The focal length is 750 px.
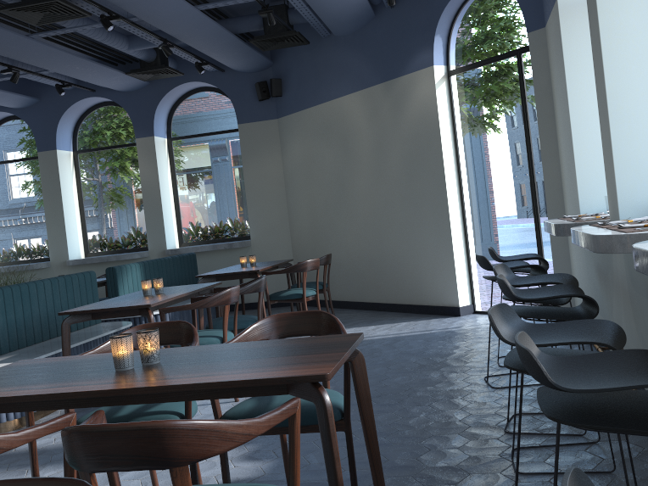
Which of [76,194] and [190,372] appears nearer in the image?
[190,372]

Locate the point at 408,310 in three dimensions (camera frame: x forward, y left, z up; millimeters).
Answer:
(8700, -975, -773)

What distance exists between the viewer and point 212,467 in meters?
3.86

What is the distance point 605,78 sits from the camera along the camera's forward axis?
419 cm

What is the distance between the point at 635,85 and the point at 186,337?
9.17ft

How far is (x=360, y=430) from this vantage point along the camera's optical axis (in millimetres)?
4220

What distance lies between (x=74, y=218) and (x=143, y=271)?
4143 millimetres

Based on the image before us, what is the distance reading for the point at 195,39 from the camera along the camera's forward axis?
8509 millimetres

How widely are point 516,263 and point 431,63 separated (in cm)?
354

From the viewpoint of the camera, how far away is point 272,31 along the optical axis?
897 cm

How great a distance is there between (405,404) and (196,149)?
25.0 ft

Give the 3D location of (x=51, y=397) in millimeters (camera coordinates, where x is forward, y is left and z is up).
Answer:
(2341, 843, -477)

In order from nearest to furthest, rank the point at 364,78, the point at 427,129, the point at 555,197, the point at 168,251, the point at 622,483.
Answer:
the point at 622,483 < the point at 555,197 < the point at 427,129 < the point at 364,78 < the point at 168,251

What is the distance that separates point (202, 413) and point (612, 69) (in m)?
3.32

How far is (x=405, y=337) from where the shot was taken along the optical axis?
23.2 feet

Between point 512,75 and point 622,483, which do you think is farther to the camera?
point 512,75

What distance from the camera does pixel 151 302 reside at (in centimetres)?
520

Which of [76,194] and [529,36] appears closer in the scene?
[529,36]

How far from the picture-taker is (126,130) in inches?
460

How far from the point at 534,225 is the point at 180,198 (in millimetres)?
6068

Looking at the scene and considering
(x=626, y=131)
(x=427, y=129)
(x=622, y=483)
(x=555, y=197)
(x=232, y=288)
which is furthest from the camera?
(x=427, y=129)

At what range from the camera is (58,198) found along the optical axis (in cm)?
1143

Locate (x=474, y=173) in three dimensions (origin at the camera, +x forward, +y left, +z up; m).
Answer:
(7.90, -1.59, 0.73)
